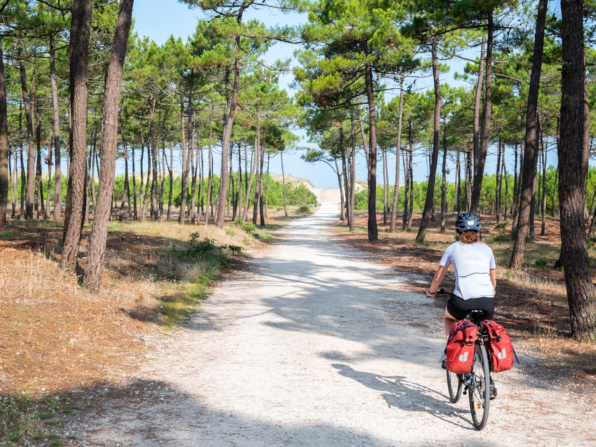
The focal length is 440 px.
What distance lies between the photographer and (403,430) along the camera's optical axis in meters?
4.04

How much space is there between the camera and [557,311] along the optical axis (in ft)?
29.4

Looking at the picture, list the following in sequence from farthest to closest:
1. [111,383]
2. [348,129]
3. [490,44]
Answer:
[348,129]
[490,44]
[111,383]

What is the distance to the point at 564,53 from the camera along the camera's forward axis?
7447mm

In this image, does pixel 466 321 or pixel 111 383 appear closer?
pixel 466 321

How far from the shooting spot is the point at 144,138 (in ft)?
127

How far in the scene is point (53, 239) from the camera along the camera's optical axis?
12.9 m

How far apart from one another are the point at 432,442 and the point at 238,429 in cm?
174

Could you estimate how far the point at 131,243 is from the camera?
49.0 feet

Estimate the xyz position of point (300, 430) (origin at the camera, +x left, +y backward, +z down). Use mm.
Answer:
(-21, -4039, 1908)

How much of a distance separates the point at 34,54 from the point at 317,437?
1054 inches

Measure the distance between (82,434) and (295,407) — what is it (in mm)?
2008

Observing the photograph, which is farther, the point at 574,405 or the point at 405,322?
the point at 405,322

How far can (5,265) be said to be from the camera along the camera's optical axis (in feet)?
29.8

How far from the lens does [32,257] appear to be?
9.68m

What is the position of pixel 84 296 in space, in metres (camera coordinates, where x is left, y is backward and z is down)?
(4.03, -8.21, 1.37)

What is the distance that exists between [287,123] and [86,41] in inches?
1062

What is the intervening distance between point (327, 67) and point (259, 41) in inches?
144

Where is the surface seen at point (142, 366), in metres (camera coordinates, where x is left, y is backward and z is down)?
(2.09, -5.87, 1.92)

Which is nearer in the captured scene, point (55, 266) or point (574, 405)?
point (574, 405)

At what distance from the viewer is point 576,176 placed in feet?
24.2

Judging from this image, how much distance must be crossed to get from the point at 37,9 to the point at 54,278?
15.1 metres

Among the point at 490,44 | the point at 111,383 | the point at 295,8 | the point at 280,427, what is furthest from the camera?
the point at 295,8
